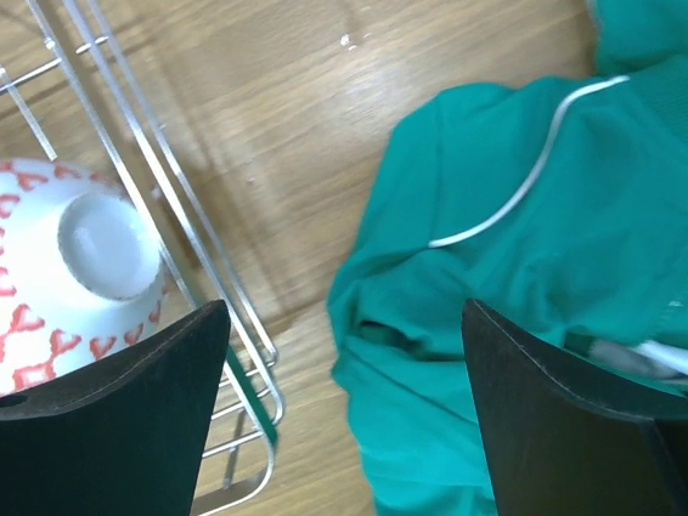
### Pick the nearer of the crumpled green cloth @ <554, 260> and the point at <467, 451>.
Should be the point at <467, 451>.

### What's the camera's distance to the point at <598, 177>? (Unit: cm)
Roughly 22.3 cm.

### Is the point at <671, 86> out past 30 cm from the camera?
no

